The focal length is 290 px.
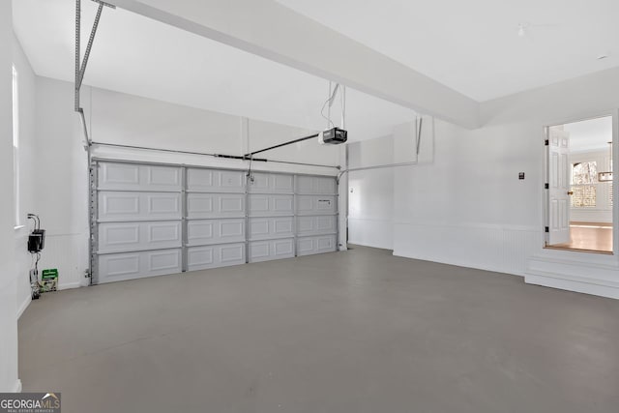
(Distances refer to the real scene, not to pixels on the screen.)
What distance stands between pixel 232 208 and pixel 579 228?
10388mm

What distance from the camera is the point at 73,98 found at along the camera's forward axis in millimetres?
4645

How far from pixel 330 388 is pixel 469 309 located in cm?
232

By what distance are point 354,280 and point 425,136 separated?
12.2 ft

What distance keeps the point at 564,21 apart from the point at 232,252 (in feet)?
20.3

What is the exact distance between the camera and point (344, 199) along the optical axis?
26.9 ft

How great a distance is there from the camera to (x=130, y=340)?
8.87ft

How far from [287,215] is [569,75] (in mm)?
5718

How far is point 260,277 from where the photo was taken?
5172 mm

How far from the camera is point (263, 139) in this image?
22.0ft

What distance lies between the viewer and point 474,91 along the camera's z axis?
16.6 ft

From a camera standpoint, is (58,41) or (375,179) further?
(375,179)

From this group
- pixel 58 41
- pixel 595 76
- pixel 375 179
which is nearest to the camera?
pixel 58 41

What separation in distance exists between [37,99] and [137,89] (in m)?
1.36

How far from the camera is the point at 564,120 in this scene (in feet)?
15.1

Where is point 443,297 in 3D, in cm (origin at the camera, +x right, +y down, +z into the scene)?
(181, 123, 392)

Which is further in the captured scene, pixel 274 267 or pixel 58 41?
pixel 274 267

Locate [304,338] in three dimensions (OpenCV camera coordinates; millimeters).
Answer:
(-50, 1237, 2727)

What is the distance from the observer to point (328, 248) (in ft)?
26.1

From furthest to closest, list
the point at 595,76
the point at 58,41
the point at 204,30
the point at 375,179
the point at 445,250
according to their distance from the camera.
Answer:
the point at 375,179, the point at 445,250, the point at 595,76, the point at 58,41, the point at 204,30

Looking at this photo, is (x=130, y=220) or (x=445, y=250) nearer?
(x=130, y=220)

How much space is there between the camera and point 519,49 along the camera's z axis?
368 centimetres

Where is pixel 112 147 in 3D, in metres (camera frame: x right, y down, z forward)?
(-3.37, -1.01, 4.96)
